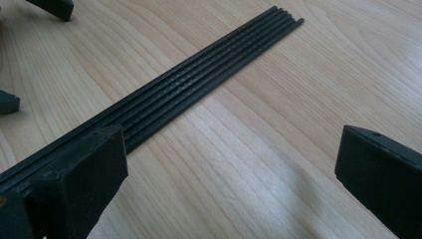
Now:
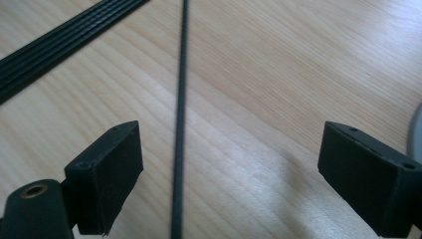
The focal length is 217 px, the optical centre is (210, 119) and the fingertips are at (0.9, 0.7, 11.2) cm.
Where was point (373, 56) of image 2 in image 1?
out of view
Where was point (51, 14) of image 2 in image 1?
[155, 59]
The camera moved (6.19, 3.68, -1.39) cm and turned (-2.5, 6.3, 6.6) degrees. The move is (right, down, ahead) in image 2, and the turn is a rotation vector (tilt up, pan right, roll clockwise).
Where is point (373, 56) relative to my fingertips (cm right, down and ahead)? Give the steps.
Match in image 1: out of view, so can't triangulate
Depth by eye: about 14.7 cm
Right of the camera: about 11.2 cm
Down from the camera: about -4.3 cm
Offset = (right, down, depth) - fingertips = (11.2, -4.3, 14.7) - (0.9, 0.7, 11.2) = (10.3, -5.0, 3.5) cm
Between the fingers? no
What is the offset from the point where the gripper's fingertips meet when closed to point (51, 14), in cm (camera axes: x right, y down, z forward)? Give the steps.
Match in image 1: (155, 59)
Lens distortion: small
With the camera's turn undone = (155, 59) rotated by (2.5, -6.3, -6.6) degrees = (120, 55)
Shift in x = 120 - 51 = 69 px
Pixels from centre = 120 - 210 = -90 px
Depth = (focal length * move right - pixels from centre * move ahead) / shift = (217 * 6.19 - (-90) * (-1.39)) / 69 = (1343.23 - 125.1) / 69 = 1218.13 / 69 = 17.7 cm
Right of the camera = (x - centre x) * depth / focal length = (51 - 210) * 17.7 / 217 = -13.0 cm
Down from the camera = (y - centre y) * depth / focal length = (14 - 119) * 17.7 / 217 = -8.6 cm
Offset = (right, down, depth) - fingertips = (-13.0, -8.6, 17.7) - (0.9, 0.7, 11.2) = (-13.9, -9.3, 6.5) cm
Between the fingers? no
